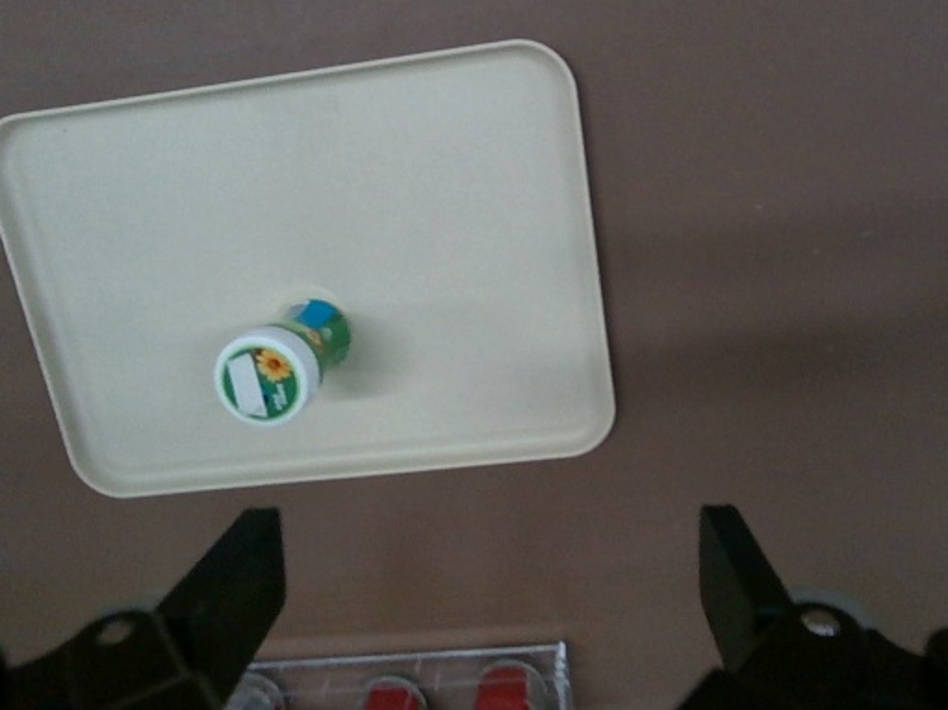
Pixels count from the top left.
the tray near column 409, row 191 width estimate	10.7 in.
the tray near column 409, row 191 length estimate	15.1 in.
